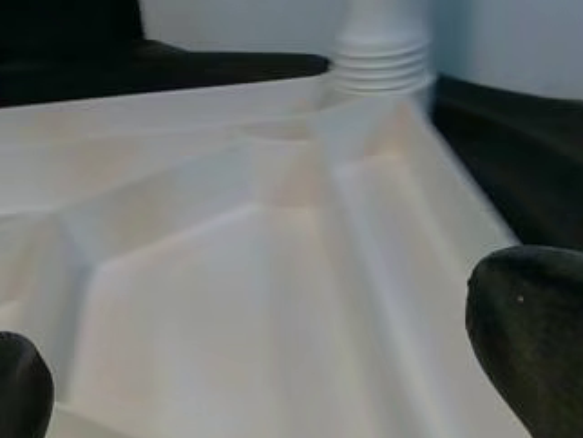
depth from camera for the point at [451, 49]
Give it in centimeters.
48.6 centimeters
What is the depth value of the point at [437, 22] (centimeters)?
48.6 centimeters
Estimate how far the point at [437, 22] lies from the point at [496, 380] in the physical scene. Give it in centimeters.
41.5 centimeters
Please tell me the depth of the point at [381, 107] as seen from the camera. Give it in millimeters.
450 millimeters
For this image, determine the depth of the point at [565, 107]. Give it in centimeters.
48.6 centimeters
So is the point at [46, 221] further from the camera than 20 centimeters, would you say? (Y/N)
Y
